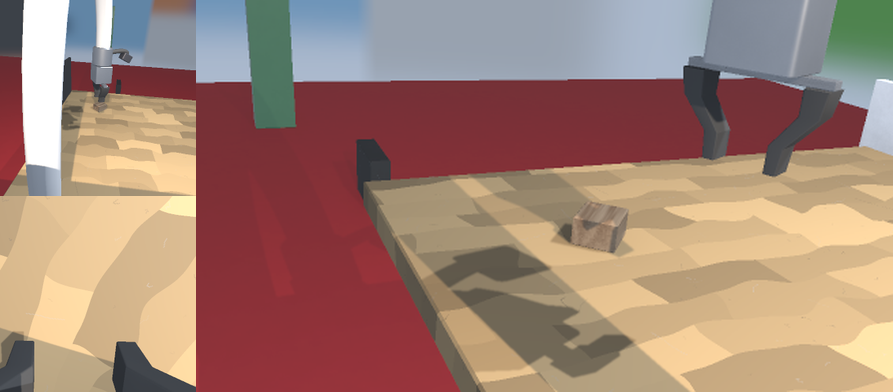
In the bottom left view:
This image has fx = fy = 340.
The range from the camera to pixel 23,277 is 26 centimetres.
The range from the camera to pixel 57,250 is 26 centimetres.
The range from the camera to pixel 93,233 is 26 centimetres.
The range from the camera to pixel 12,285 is 26 centimetres.
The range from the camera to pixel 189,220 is 26 centimetres.
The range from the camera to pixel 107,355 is 30 centimetres.
